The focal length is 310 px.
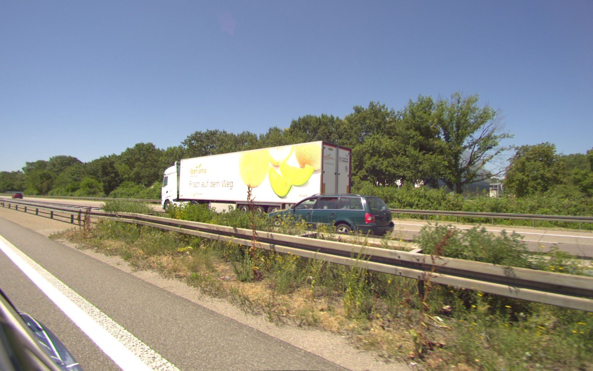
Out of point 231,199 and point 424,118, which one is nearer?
point 231,199

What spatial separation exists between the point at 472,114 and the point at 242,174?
33755 millimetres

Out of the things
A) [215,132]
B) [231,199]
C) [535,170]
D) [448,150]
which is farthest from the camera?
[215,132]

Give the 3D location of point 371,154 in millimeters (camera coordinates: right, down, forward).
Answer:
(3595, -1334, 13905)

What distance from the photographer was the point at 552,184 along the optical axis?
150 ft

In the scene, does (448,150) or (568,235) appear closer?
(568,235)

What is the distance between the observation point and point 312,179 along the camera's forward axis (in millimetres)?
14775

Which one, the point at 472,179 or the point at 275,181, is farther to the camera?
the point at 472,179

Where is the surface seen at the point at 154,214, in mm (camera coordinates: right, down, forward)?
(-3971, 845, 8899)

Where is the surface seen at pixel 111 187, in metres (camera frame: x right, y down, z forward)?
(-40.67, 0.65, 69.69)

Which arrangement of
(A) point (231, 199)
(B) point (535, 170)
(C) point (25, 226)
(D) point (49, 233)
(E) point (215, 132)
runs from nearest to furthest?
(D) point (49, 233) < (C) point (25, 226) < (A) point (231, 199) < (B) point (535, 170) < (E) point (215, 132)

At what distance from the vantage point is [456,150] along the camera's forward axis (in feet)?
122

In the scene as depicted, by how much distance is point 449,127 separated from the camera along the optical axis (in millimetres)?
33239

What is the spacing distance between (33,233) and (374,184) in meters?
13.3

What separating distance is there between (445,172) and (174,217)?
108ft

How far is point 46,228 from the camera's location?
12.3m

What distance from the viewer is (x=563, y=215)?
16.5m

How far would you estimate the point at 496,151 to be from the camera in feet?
104

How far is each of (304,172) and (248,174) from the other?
4243mm

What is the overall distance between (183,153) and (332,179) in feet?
215

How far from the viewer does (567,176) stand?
155ft

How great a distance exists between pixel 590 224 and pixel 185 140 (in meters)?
66.0

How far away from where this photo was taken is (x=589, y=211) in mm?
17807
